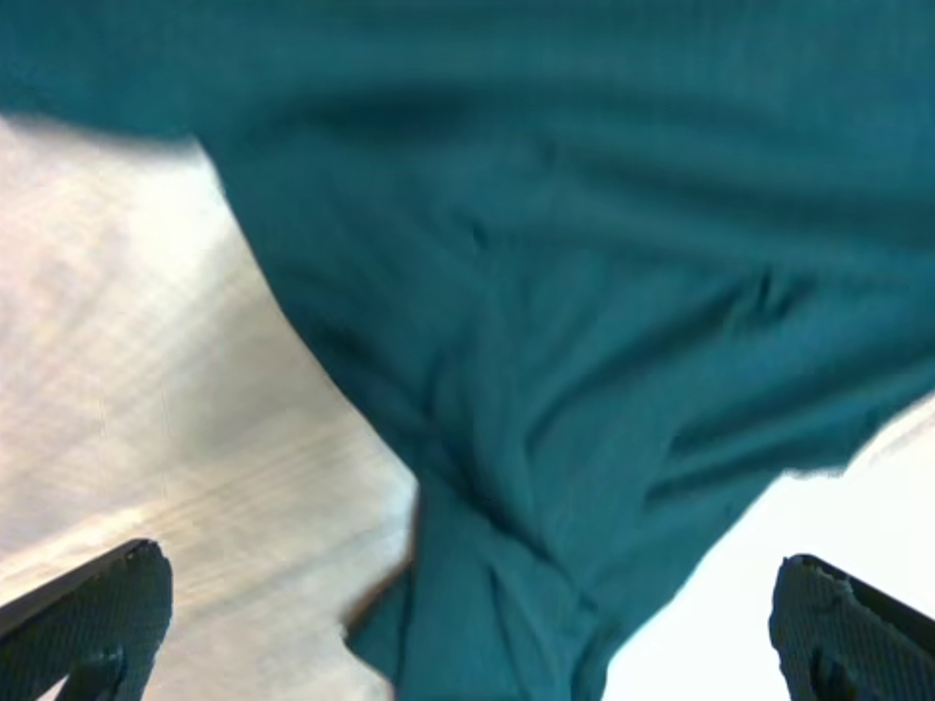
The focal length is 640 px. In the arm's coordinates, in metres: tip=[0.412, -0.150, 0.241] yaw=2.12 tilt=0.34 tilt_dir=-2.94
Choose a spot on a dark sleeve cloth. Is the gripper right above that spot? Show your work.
Dark sleeve cloth: at (653, 226)
Going straight down, the gripper lands at: (419, 353)
Error right in the picture ≈ 0.123 m
Error up in the picture ≈ 0.068 m
Picture right, in the arm's axes = (cos(yaw), sin(yaw)) = (cos(2.12), sin(2.12)) = (-0.522, 0.853)
Picture up, in the arm's axes = (-sin(yaw), cos(yaw)) = (-0.853, -0.522)
Move = error right × picture right + error up × picture up = 0.123 × (-0.522, 0.853) + 0.068 × (-0.853, -0.522) = (-0.122, 0.069) m
Target = tip + move = (0.412, -0.150) + (-0.122, 0.069) = (0.290, -0.081) m
Length of the move = √((-0.122)² + 0.069²) = 0.140 m
Lined up (within 0.02 m)? 0.140 ≥ 0.02, so no
